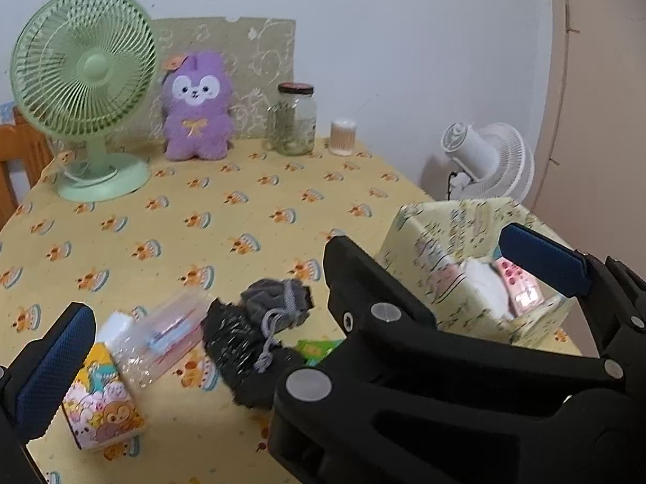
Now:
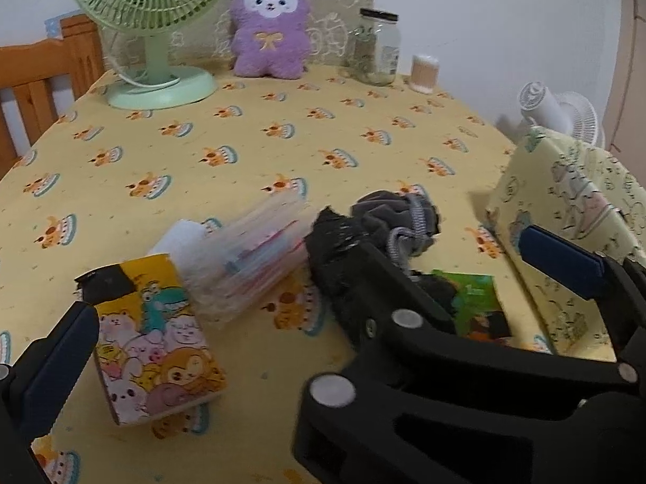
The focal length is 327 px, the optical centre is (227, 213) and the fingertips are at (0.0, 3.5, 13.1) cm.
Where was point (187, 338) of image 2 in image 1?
[117, 395]
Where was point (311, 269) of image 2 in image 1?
[205, 345]
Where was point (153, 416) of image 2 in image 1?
[101, 443]
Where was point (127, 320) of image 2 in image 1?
[80, 385]
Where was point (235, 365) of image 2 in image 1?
[153, 411]
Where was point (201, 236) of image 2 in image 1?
[130, 324]
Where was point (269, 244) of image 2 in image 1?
[175, 328]
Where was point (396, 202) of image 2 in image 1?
[273, 288]
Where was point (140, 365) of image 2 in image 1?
[91, 413]
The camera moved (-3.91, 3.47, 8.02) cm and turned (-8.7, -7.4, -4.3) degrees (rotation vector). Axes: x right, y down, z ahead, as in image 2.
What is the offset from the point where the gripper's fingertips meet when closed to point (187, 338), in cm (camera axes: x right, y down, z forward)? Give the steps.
Same point in image 1: (117, 395)
Lens distortion: too large to triangulate
Depth by eye ≈ 13.2 cm
Right of the camera ≈ -1.7 cm
Down from the camera ≈ 5.4 cm
Offset = (right, down, depth) − fingertips = (-1.7, 5.4, 13.2) − (0.0, 3.5, 13.1) = (-1.7, 1.9, 0.1) cm
Between the fingers? no
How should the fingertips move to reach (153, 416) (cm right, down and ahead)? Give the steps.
Same point in image 1: (101, 443)
Lens distortion: too large to triangulate
Depth by eye ≈ 11.1 cm
Right of the camera ≈ -3.0 cm
Down from the camera ≈ 8.2 cm
Offset = (right, down, depth) − fingertips = (-3.0, 8.2, 11.1) − (0.0, 3.5, 13.1) = (-3.0, 4.7, -2.0) cm
Between the fingers? no
